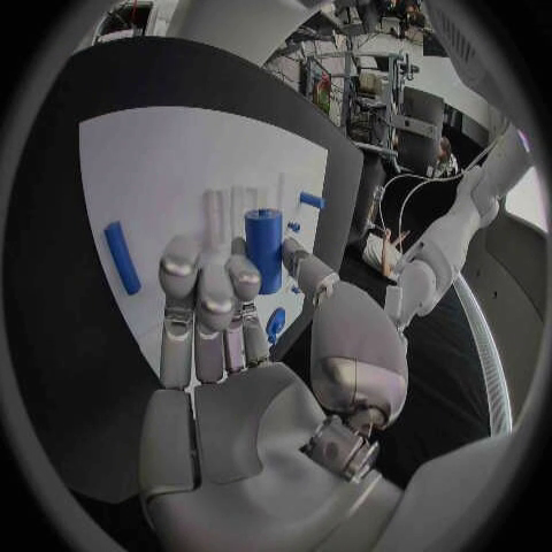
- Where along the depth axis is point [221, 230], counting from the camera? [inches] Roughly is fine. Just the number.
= 6
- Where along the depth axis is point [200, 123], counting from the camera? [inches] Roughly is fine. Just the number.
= 4
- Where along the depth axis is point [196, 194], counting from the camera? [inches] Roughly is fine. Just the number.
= 5
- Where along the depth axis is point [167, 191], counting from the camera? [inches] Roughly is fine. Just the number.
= 4
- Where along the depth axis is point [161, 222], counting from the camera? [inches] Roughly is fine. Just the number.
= 4
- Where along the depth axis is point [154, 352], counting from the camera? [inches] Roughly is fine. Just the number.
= 6
